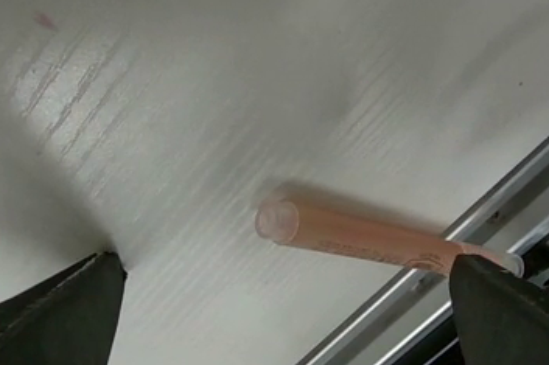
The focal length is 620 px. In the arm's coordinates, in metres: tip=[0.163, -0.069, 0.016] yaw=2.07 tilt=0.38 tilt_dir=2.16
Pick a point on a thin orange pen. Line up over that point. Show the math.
Thin orange pen: pixel (366, 233)
Spot straight below the gripper: (267, 235)
Error right in the picture ~ 0.030 m
Error up in the picture ~ -0.014 m
Picture right, in the arm's axes = (cos(yaw), sin(yaw)) = (cos(2.07), sin(2.07)) = (-0.479, 0.878)
Picture up, in the arm's axes = (-sin(yaw), cos(yaw)) = (-0.878, -0.479)
Move = error right * picture right + error up * picture up = 0.030 * (-0.479, 0.878) + (-0.014) * (-0.878, -0.479) = (-0.002, 0.033) m
Target = tip + move = (0.163, -0.069) + (-0.002, 0.033) = (0.161, -0.036) m
Distance to move = sqrt((-0.002)**2 + 0.033**2) = 0.033 m
Lined up to begin with (within 0.02 m)? 0.033 >= 0.02, so no
